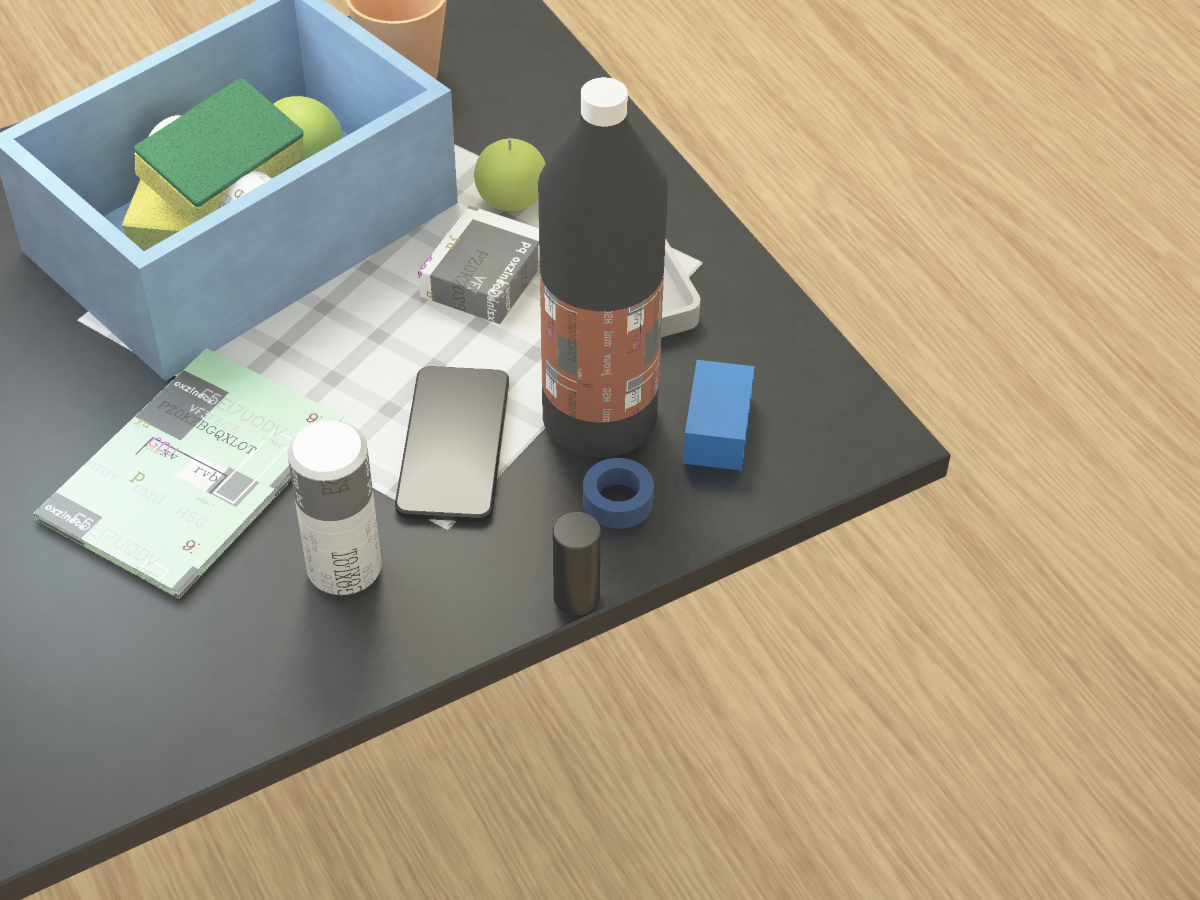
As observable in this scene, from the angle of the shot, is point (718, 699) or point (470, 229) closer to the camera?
point (470, 229)

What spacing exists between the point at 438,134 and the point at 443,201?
0.238 feet

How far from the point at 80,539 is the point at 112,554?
0.03 meters

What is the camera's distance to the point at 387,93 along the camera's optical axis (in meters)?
1.63

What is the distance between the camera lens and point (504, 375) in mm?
1522

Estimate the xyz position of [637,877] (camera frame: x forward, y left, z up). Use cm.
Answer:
(212.2, -4.0, -46.1)

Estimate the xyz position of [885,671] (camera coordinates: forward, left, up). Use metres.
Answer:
(2.301, -0.334, -0.259)

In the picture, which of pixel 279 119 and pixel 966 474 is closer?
pixel 279 119

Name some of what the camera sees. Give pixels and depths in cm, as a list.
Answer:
- book (185, 473): 145.3 cm
- sponge (217, 149): 155.5 cm

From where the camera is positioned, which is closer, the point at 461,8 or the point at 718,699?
the point at 461,8

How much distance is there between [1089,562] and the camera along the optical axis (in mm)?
2409

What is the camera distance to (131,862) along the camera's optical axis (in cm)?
212.8

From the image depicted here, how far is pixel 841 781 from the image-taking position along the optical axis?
220.3 centimetres

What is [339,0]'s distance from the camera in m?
3.14

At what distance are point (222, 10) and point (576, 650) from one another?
53.32 inches

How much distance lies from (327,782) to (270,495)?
32.44 inches

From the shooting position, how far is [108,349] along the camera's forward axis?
154.9cm

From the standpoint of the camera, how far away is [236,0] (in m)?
3.13
